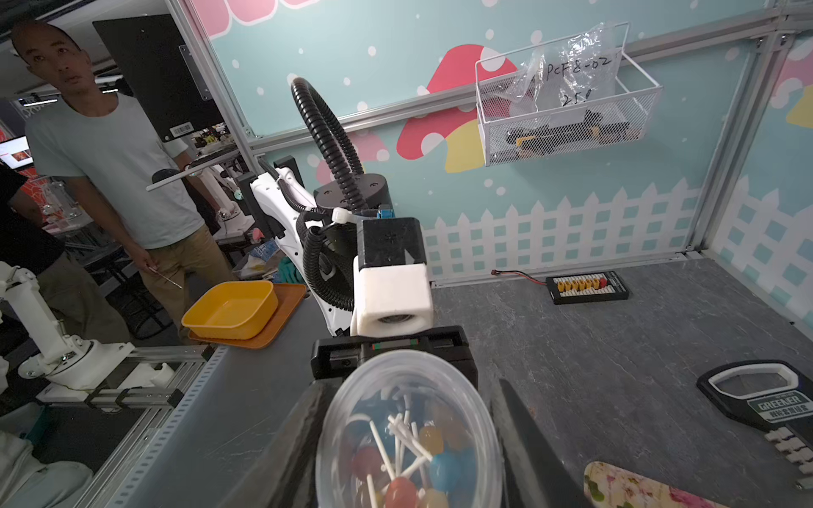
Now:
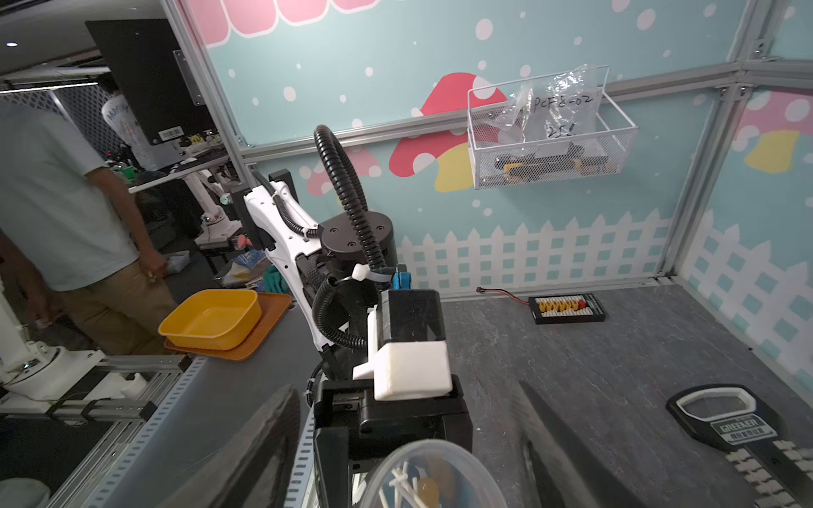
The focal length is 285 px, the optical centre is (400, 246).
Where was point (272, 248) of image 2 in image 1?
moved
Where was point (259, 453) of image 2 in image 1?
on the gripper
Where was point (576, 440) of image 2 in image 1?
on the gripper
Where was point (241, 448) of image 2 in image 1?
on the gripper
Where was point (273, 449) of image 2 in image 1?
on the gripper
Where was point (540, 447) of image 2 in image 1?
on the gripper
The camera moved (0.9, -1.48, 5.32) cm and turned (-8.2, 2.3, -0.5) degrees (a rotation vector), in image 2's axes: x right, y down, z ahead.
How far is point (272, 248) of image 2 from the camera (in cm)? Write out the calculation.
In image 1: it moved, so can't triangulate
Estimated depth ≈ 41.9 cm
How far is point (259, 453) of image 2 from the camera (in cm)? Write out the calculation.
In image 1: it moves with the camera, so can't triangulate
Estimated depth ≈ 7.2 cm
